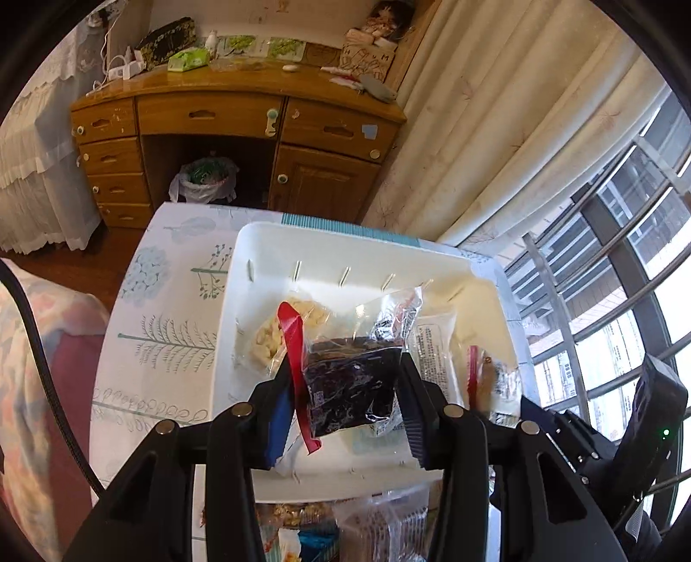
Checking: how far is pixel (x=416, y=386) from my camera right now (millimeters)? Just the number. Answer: 89
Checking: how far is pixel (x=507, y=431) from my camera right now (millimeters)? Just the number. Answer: 67
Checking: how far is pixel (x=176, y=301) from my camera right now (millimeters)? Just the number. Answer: 273
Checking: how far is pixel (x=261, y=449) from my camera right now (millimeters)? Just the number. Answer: 64
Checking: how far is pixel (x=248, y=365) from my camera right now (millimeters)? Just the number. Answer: 260
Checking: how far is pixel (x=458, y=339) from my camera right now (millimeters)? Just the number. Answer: 362
